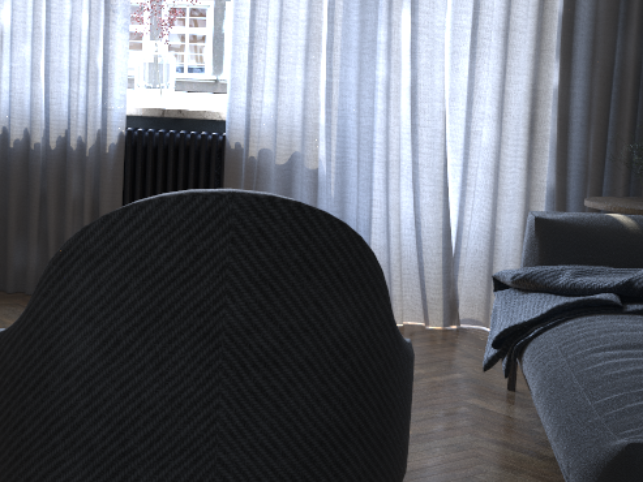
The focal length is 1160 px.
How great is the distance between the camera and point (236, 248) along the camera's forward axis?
136 centimetres

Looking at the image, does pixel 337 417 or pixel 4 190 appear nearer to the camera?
pixel 337 417

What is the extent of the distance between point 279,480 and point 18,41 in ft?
12.4

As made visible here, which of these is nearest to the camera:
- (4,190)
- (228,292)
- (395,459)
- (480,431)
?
(228,292)

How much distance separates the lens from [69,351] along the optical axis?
143 cm

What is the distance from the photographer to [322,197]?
4.84 metres

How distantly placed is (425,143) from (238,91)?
31.9 inches

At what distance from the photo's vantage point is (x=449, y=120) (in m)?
4.76

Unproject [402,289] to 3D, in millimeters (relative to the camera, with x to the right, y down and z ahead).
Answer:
(333, 203, 4832)

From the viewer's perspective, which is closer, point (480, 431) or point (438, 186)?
point (480, 431)

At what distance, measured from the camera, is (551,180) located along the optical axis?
15.6ft

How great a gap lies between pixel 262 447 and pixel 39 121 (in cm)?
368

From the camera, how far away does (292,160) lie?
190 inches

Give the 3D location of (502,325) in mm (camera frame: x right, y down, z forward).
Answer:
(487, 227, 3158)

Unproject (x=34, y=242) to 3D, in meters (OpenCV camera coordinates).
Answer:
(-1.24, 0.01, 4.93)

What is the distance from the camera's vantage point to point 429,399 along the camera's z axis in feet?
12.0

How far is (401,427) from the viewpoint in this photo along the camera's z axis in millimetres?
1638

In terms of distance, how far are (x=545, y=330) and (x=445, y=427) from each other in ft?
1.68

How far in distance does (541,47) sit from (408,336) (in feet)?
4.16

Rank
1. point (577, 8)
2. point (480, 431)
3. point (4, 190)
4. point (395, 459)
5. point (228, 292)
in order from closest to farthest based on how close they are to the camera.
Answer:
point (228, 292) → point (395, 459) → point (480, 431) → point (577, 8) → point (4, 190)

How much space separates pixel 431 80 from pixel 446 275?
80cm

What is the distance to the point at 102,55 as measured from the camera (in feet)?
16.0

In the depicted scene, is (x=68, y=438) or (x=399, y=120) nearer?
(x=68, y=438)
